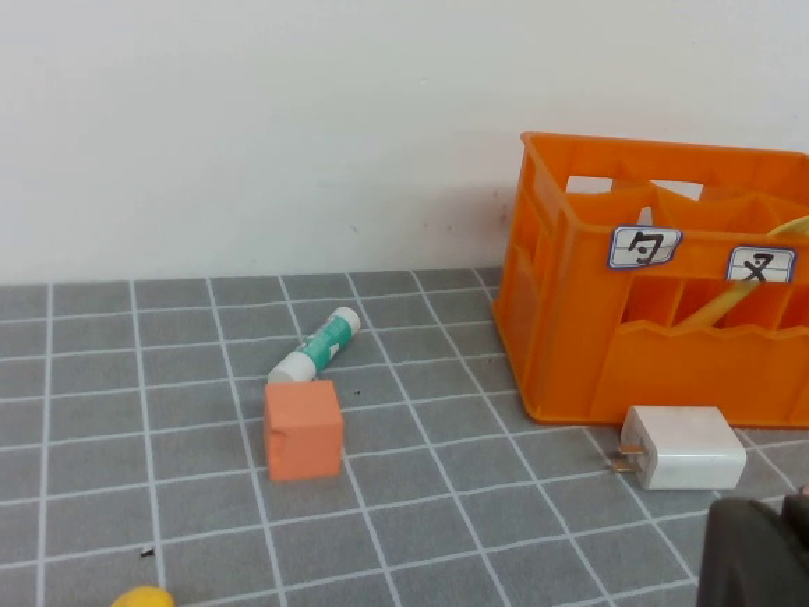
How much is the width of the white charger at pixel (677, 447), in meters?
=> ~0.066 m
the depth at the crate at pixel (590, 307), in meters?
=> ~0.466 m
